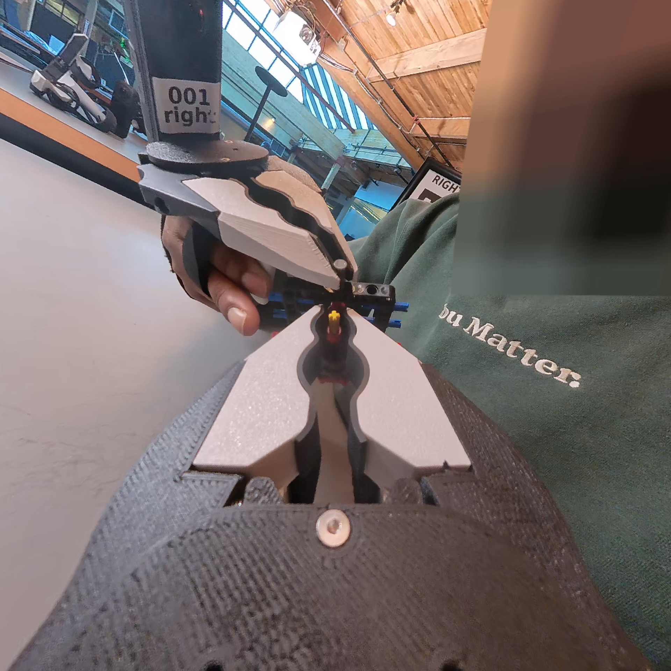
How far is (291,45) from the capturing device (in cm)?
389.7

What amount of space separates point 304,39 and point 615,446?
5438mm

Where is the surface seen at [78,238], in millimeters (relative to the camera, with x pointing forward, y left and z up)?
(309, 282, 106)

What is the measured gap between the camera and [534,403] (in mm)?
204

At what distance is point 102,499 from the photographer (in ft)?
0.424

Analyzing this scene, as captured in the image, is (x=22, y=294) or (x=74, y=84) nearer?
(x=22, y=294)

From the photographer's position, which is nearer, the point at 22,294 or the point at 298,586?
the point at 298,586

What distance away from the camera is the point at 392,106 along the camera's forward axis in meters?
4.744

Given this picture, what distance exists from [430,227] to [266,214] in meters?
0.285

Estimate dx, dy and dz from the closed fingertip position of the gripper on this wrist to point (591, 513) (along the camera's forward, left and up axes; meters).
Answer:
(0.014, -0.152, -0.120)

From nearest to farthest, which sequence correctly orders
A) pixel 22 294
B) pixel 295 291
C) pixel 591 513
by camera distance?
1. pixel 295 291
2. pixel 591 513
3. pixel 22 294

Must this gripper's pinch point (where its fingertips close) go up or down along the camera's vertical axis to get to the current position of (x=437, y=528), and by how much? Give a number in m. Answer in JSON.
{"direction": "down", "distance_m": 0.049}

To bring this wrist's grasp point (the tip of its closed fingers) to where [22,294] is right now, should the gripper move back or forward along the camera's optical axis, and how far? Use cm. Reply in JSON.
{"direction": "forward", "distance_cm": 4.9}

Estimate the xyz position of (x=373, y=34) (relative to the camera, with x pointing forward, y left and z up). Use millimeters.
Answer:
(3956, -528, 4235)

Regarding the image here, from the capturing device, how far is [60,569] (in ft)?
0.344

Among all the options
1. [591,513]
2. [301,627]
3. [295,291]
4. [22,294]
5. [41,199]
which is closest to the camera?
[301,627]

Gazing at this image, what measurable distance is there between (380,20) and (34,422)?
18.130 feet

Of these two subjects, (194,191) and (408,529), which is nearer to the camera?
(408,529)

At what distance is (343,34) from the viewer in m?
4.032

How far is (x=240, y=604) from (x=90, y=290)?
0.299 metres

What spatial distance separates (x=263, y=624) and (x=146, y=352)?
0.232m

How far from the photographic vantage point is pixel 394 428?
0.073 metres

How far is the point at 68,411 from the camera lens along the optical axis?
0.153 m

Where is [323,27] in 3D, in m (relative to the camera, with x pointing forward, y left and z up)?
(3.921, 0.163, 4.291)

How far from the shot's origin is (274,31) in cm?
382.7

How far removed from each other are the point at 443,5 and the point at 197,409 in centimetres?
481.4

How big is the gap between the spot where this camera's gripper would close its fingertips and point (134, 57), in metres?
0.177
